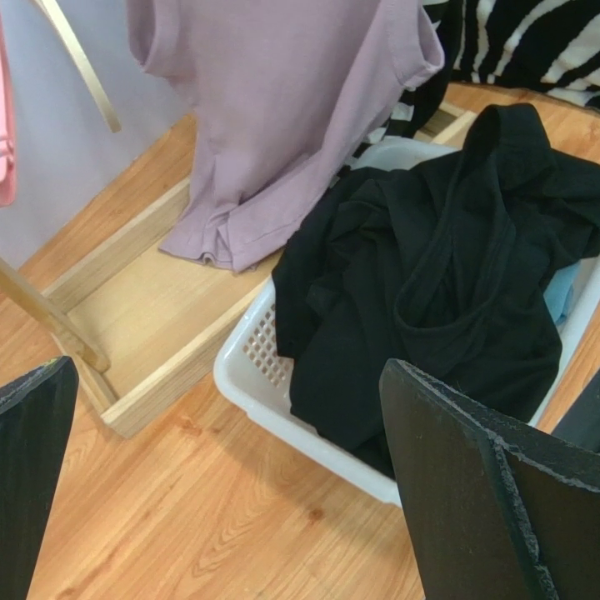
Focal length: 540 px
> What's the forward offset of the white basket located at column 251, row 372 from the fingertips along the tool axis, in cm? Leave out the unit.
21.8
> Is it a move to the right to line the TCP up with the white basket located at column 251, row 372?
yes
